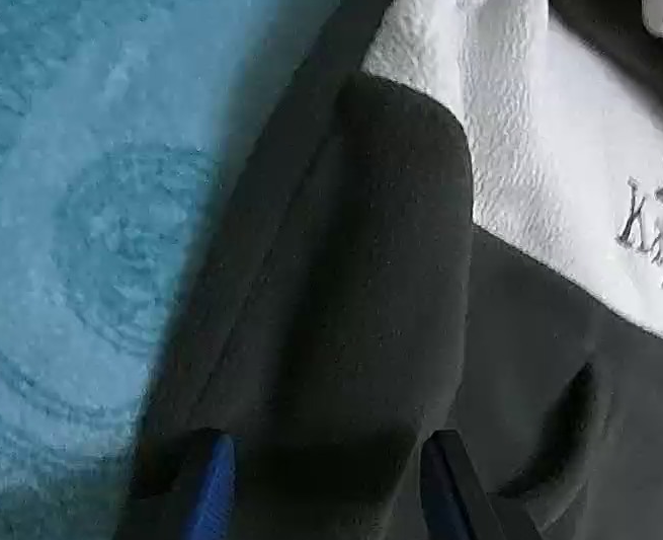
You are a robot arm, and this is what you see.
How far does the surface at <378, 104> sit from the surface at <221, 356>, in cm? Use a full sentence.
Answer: Going straight from the surface at <221, 356> to the surface at <378, 104> covers 5.7 centimetres.
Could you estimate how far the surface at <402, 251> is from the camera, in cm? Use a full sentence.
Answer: The distance between the lens and the surface at <402, 251> is 11.9 centimetres.
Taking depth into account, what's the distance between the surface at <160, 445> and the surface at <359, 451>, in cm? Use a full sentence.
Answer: The Euclidean distance from the surface at <160, 445> to the surface at <359, 451> measures 3.9 centimetres.
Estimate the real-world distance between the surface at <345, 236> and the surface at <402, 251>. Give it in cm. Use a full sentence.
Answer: The surface at <345, 236> and the surface at <402, 251> are 1.1 centimetres apart.
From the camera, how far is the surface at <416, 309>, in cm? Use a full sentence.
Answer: The z-distance from the camera to the surface at <416, 309> is 12.0 centimetres.
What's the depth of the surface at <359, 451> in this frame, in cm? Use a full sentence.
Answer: The surface at <359, 451> has a depth from the camera of 11.9 centimetres.
